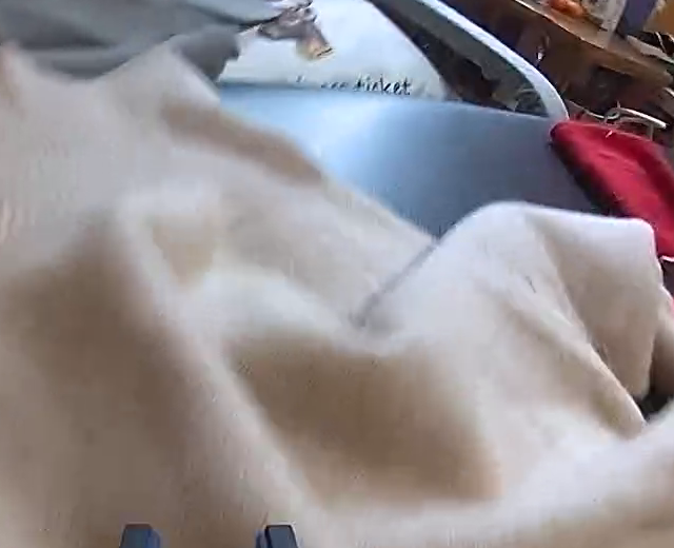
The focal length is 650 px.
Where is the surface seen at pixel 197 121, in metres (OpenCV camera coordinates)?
(-0.071, -0.082, 0.334)

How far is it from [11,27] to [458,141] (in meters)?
0.432

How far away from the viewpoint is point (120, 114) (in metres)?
0.324

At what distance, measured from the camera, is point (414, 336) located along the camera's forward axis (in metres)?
0.222

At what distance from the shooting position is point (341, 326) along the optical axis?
8.76 inches

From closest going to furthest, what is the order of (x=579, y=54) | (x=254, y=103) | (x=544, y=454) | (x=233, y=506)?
(x=233, y=506)
(x=544, y=454)
(x=254, y=103)
(x=579, y=54)

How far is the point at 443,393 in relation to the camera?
206mm

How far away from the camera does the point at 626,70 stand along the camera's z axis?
1295 millimetres

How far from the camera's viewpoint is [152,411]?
0.166 m

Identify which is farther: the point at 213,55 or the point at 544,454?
the point at 213,55

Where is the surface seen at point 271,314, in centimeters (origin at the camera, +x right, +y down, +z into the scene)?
(-2.2, 1.3, 21.3)

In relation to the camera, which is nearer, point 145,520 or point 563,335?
point 145,520

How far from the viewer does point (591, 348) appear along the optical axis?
0.942 ft

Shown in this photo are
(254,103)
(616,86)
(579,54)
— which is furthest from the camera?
(616,86)

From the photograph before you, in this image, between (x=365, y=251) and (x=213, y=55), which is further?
(x=213, y=55)

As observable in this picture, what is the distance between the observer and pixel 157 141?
313mm

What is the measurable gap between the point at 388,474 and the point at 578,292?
169 millimetres

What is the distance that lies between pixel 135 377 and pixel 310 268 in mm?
110

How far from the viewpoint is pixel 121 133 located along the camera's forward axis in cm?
30.9

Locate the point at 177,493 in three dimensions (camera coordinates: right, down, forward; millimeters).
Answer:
(-39, 55, 152)

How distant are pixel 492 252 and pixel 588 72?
1.146m

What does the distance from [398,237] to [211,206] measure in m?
0.095

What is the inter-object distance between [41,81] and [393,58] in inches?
25.06
